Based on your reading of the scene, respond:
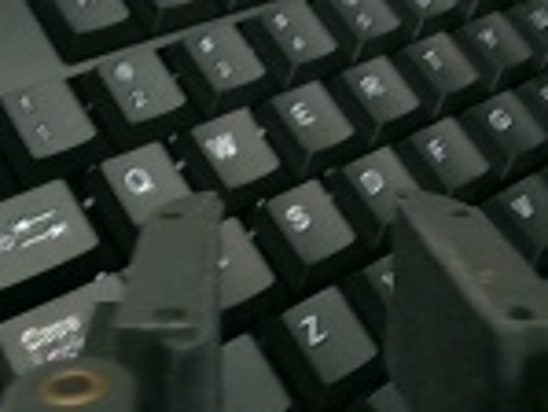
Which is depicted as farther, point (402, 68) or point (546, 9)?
point (546, 9)

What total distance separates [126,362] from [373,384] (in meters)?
0.074

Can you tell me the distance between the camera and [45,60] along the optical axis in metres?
0.146

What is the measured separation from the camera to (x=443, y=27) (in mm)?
186

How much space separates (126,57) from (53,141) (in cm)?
2.4

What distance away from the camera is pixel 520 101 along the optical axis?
181 mm

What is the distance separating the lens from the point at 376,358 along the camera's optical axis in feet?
0.455

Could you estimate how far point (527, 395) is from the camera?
0.072 m

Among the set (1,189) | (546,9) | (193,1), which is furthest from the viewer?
(546,9)

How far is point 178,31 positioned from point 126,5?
0.012 metres

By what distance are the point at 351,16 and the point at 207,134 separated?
4.8 cm

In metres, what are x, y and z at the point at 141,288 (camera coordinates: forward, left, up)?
(0.080, 0.014, -0.008)

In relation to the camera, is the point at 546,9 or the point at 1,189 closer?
the point at 1,189

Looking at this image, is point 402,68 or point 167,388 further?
point 402,68

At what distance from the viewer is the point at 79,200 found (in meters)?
0.136

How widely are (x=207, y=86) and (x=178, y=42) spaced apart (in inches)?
0.45

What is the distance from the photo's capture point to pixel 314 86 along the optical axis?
0.525 ft

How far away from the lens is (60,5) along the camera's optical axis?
5.86 inches

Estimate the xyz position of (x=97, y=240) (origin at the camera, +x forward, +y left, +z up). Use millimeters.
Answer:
(128, 29, -6)

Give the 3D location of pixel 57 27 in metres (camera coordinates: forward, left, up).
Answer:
(0.149, 0.041, 0.034)

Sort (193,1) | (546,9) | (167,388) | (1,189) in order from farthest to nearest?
(546,9) > (193,1) > (1,189) > (167,388)

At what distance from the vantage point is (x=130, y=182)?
0.446ft
